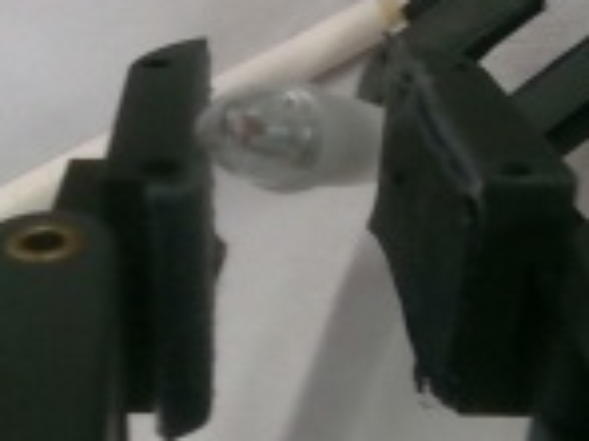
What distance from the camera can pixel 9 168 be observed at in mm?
204

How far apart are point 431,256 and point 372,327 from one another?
0.114 meters

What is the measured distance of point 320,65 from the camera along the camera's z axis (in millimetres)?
237

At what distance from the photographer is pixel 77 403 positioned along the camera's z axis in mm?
60

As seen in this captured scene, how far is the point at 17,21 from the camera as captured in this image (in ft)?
0.745

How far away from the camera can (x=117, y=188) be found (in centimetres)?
8.4

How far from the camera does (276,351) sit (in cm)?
19.8

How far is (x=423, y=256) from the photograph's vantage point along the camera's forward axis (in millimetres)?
99

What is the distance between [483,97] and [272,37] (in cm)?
15.7

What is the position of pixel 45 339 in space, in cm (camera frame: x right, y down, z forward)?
(-1.9, 0.9, 6.6)

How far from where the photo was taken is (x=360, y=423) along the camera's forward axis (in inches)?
7.64

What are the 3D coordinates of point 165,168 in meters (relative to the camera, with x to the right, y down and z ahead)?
(-0.013, -0.005, 0.086)

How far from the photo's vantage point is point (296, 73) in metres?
0.232

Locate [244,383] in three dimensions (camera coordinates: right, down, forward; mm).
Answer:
(-11, 36, 192)
